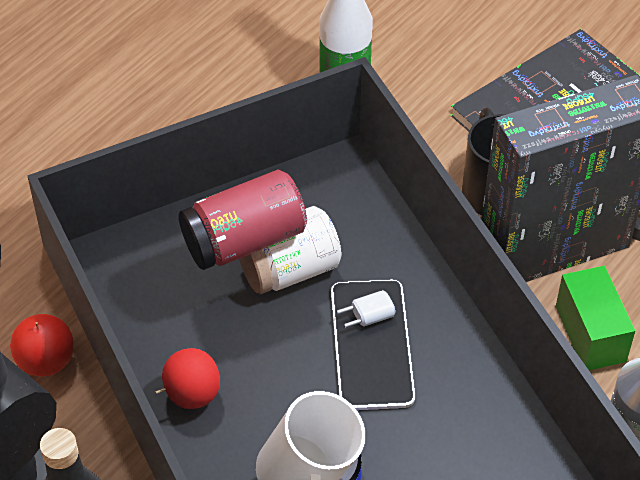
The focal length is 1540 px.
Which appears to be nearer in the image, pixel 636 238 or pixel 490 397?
pixel 490 397

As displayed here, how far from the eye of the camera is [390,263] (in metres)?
1.693

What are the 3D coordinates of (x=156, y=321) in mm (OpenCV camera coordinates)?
(-175, 87, 1644)

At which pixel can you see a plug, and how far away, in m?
(370, 309), 1.619 m

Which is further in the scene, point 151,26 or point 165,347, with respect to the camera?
point 151,26

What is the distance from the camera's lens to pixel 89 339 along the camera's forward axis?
1623mm

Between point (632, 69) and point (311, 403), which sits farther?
point (632, 69)

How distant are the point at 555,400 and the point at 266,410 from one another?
0.964 feet

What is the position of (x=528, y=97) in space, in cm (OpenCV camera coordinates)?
(24.8, -17.0, 182.9)

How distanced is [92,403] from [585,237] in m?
0.554

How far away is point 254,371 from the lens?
1.605m

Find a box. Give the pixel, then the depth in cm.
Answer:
(566, 179), 155.9 cm

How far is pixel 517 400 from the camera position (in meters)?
1.584

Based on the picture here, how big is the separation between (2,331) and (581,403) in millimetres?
614

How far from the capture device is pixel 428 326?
5.383 ft

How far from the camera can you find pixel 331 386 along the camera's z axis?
5.229ft

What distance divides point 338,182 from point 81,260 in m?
0.306

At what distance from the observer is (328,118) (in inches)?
69.40

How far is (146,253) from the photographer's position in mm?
1701
